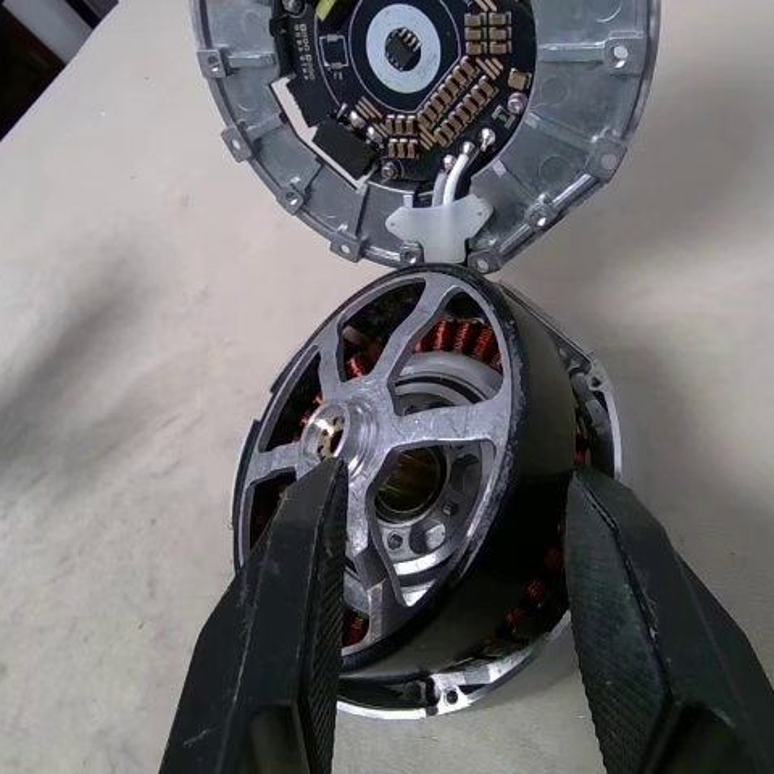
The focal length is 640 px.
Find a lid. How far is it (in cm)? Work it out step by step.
Pixel: (426, 129)
Edge pixels: (223, 136), (631, 136)
Span in pixels = 631 - 223 = 408 px
Real span ≈ 8.8 cm
Depth = focal length × real span / span in pixels = 640 × 8.8 / 408 = 13.8 cm
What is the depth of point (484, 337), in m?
0.106
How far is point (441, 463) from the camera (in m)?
0.103
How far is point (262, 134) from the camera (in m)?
0.144
